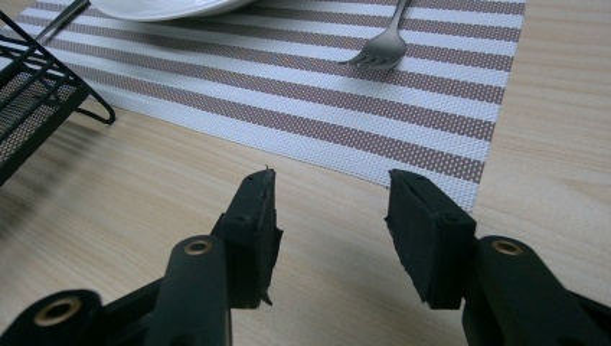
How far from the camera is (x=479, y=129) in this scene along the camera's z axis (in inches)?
5.72

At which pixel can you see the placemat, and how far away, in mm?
[434, 121], 153 mm

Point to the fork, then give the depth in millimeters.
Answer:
(382, 48), 180 millimeters

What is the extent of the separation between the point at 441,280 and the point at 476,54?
14.4 centimetres

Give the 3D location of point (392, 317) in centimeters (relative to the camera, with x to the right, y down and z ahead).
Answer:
(3.3, 5.3, 11.5)

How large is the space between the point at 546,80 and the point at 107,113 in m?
0.259

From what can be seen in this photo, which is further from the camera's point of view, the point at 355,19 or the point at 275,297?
the point at 355,19

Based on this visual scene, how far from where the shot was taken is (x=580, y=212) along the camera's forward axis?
0.391ft

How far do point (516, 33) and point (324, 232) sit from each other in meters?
0.152

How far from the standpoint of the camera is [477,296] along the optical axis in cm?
6.6

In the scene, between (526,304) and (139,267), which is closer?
(526,304)

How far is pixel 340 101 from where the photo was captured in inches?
6.75

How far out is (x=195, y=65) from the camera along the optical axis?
21.6cm

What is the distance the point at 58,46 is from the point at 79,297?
30.9 cm

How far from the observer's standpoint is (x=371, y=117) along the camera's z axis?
0.532ft

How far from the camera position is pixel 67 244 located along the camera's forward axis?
6.40 inches

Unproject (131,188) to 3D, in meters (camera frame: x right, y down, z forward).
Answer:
(-0.095, 0.008, 0.173)

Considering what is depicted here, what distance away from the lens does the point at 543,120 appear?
0.141 meters

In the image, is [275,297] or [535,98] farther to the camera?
[535,98]
